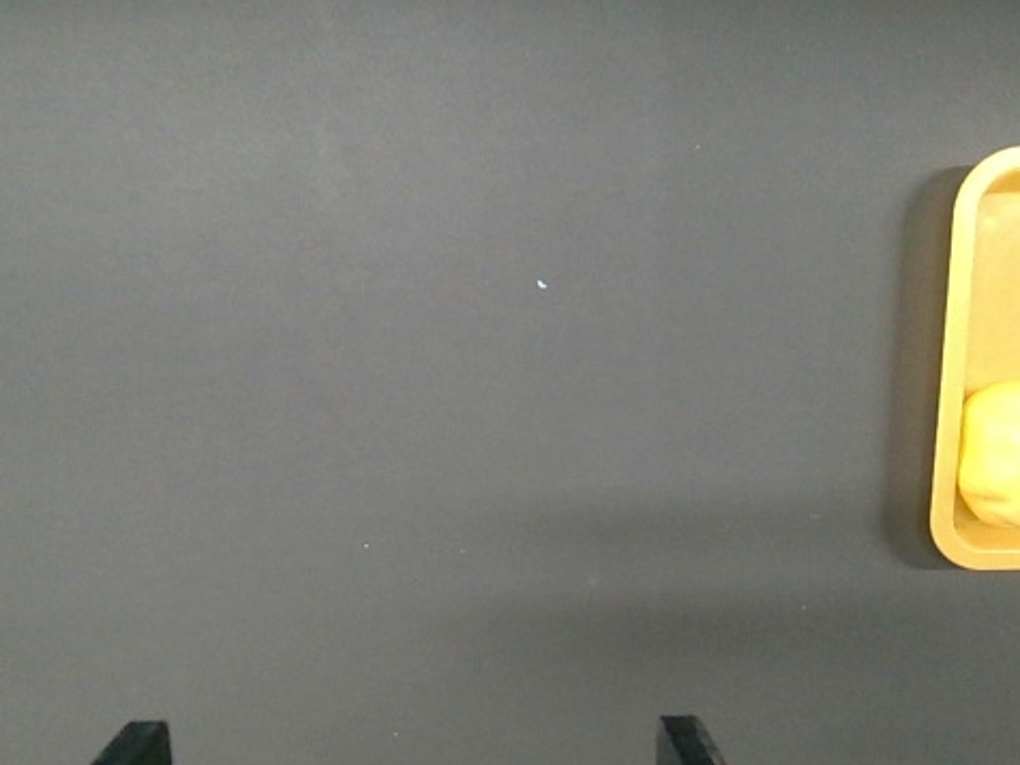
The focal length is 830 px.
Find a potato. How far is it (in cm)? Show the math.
Pixel: (1018, 455)
Edges: (1017, 382), (1017, 526)
Size in pixels = 526 − 382 = 144 px
Real size ≈ 9.0 cm
Depth = focal length × real size / size in pixels = 830 × 9.0 / 144 = 51.9 cm
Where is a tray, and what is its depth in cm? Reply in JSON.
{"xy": [948, 365], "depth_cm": 51.9}
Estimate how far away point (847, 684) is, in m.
0.59
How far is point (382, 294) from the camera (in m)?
0.55
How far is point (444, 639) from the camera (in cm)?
59.6
